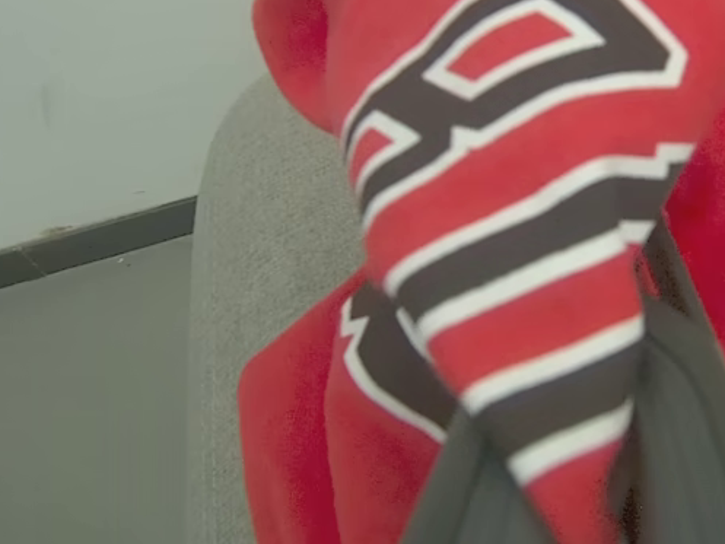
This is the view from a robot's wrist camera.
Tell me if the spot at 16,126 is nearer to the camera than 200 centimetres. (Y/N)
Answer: Y
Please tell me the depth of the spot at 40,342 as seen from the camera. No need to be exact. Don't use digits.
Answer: eighty-one centimetres
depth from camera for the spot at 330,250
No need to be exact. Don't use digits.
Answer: thirty centimetres
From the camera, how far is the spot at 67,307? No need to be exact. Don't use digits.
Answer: eighty-three centimetres
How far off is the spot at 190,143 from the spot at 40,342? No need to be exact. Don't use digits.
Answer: twenty-four centimetres
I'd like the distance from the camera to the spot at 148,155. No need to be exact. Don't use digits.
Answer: seventy-eight centimetres
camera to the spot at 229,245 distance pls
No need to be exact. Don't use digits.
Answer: thirty-three centimetres
